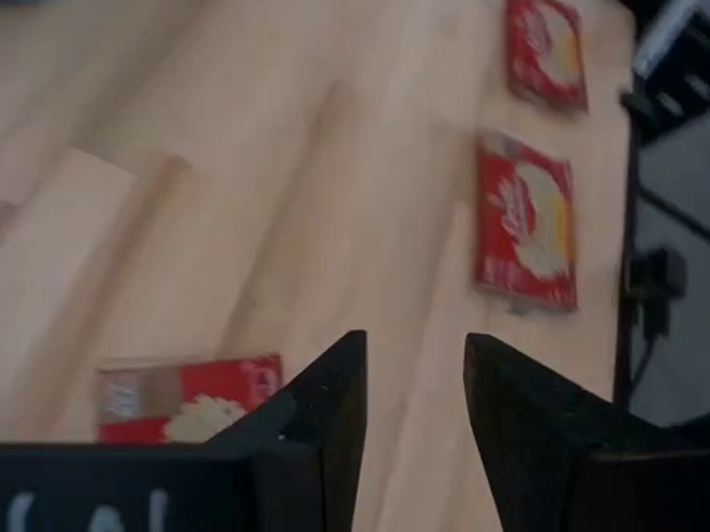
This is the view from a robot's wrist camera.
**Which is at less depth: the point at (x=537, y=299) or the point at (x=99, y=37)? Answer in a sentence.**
The point at (x=99, y=37) is nearer the lens.

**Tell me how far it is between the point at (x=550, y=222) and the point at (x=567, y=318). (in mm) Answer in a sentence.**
The distance is about 90 mm.

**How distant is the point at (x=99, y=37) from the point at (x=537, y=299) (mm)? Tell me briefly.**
Estimated: 390 mm.

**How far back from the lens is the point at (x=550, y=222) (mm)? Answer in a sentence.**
The point at (x=550, y=222) sits about 436 mm away.

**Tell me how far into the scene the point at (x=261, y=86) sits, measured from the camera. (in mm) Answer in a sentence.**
It's roughly 381 mm from the lens.

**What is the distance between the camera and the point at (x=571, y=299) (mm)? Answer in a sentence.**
It's about 416 mm away.

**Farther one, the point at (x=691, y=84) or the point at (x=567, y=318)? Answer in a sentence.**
The farther one is the point at (x=691, y=84).

